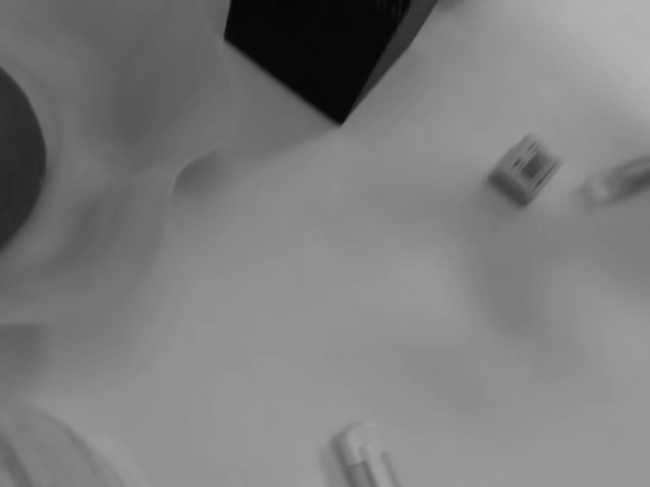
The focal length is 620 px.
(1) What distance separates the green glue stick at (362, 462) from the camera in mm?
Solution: 232 mm.
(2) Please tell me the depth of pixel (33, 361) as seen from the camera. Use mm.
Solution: 222 mm.
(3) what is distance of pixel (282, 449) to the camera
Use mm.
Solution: 231 mm.
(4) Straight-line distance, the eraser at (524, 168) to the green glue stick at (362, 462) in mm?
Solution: 159 mm.
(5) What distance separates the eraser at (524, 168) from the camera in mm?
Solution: 299 mm.
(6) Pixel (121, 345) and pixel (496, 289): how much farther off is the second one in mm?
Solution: 50 mm.
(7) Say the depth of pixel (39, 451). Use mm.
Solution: 208 mm.
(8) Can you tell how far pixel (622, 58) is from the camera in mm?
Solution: 372 mm.
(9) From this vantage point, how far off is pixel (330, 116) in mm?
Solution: 293 mm.
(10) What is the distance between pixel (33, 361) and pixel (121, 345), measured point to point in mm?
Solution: 30 mm.
